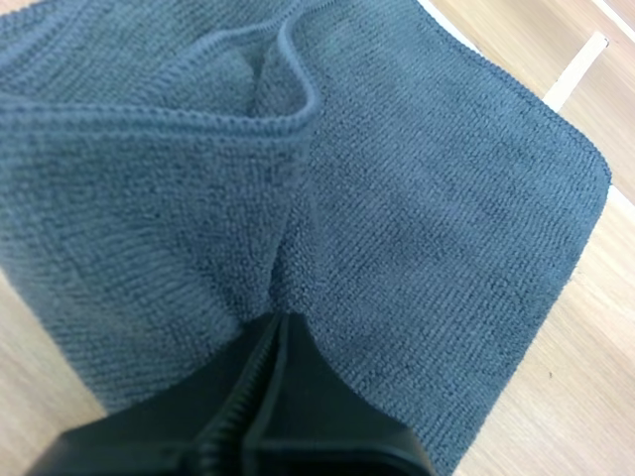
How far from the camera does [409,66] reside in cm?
19.0

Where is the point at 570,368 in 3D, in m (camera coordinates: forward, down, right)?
(0.166, 0.058, 0.107)

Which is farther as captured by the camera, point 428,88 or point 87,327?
point 428,88

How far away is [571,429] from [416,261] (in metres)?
0.094

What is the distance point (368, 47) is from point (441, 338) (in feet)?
0.456

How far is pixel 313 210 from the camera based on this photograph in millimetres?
148

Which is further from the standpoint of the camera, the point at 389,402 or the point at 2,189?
the point at 389,402

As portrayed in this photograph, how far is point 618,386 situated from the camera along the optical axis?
0.172 metres

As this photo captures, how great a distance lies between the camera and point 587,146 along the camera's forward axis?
193 mm

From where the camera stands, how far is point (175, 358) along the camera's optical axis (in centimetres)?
11.1

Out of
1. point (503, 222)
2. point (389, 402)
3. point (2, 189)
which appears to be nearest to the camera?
point (2, 189)

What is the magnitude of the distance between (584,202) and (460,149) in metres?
0.063

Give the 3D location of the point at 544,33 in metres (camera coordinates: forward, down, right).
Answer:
(0.242, -0.129, 0.139)

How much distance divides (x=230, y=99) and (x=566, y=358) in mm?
178

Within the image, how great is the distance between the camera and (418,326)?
14.5 centimetres

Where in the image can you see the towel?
(416, 198)

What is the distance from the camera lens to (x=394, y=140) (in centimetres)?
17.2

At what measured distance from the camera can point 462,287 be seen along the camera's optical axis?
154mm
